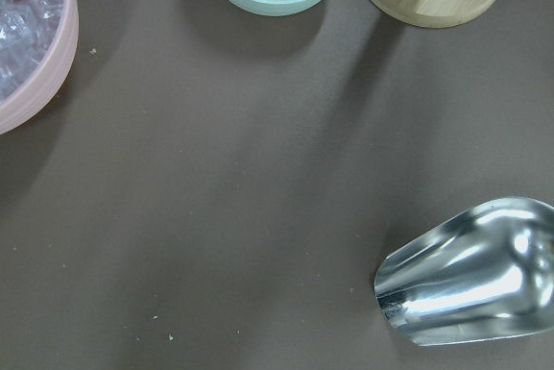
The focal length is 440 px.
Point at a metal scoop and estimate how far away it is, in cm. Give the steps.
Pixel: (474, 273)
Opposite edges: (464, 212), (479, 342)
Apparent span = √((479 - 464)² + (342 - 212)²) = 131 px
Real span ≈ 9.5 cm
Distance from the camera = focal length · real span / apparent span = 440 · 9.5 / 131 = 31.9 cm
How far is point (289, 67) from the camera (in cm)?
39.3
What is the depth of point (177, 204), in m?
0.362
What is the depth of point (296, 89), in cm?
38.8
